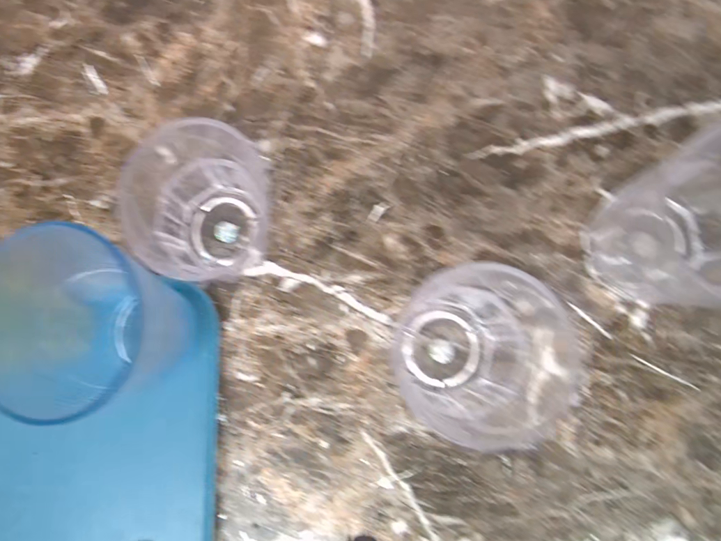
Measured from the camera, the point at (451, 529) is 31.8 cm away.
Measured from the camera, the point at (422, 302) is 33.3 cm away.
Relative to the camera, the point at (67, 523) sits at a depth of 29.0 cm.
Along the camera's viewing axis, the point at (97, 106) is 33.3 cm out.
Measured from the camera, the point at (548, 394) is 33.3 cm away.
